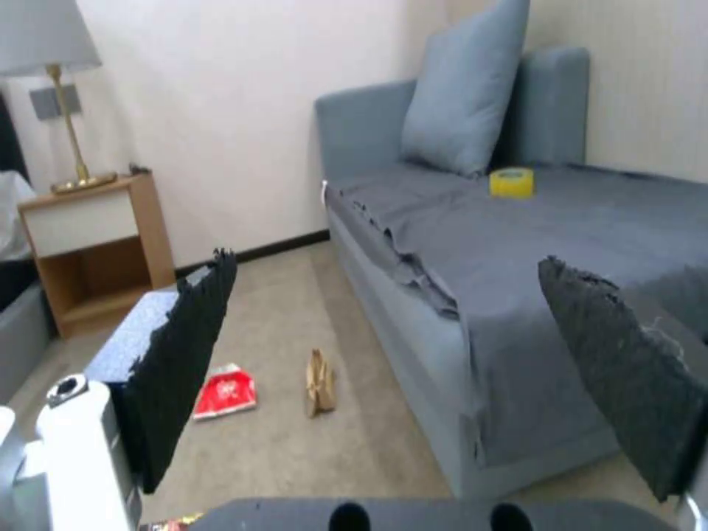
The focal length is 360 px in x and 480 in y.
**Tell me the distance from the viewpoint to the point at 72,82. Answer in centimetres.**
160.1 centimetres.

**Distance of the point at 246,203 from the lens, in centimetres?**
187.9 centimetres.

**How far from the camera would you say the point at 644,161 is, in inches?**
39.8 inches.

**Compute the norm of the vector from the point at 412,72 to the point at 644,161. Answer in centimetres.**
118.0 centimetres.

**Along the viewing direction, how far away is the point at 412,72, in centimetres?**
191.6 centimetres.

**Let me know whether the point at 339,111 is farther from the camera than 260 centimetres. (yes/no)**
No.

